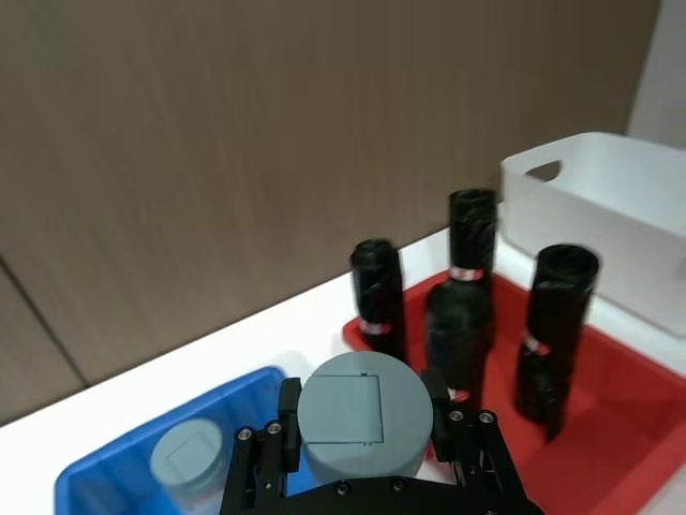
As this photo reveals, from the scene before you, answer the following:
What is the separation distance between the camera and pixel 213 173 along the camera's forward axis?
1.458 feet

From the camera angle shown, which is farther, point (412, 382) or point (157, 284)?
point (157, 284)

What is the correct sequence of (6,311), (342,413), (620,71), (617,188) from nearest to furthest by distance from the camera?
(342,413) → (6,311) → (617,188) → (620,71)

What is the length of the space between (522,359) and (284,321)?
287mm

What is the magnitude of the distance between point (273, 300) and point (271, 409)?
0.634ft

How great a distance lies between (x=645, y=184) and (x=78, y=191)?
2.259ft

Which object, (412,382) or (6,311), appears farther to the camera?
(6,311)

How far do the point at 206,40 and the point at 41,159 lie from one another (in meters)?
0.180

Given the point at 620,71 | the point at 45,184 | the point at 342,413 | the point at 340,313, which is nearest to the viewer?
the point at 342,413

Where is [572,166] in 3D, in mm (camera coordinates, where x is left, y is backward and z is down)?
(-345, -634, -128)

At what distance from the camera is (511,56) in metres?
0.591

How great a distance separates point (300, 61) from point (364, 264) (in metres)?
0.246

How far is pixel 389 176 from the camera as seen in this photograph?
57.0 cm

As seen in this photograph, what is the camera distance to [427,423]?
0.157 metres

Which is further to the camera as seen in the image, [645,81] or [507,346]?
[645,81]

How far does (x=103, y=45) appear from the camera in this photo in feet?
1.156

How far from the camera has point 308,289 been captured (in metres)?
0.578

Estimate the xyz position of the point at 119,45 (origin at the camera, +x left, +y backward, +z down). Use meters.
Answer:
(0.193, -0.358, -0.176)

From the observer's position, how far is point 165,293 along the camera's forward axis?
0.471m

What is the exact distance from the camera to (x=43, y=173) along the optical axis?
1.202 feet

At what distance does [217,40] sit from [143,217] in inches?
7.35

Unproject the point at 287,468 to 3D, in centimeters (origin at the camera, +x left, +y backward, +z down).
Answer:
(2.1, -15.5, 8.0)

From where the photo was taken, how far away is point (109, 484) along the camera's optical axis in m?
0.318
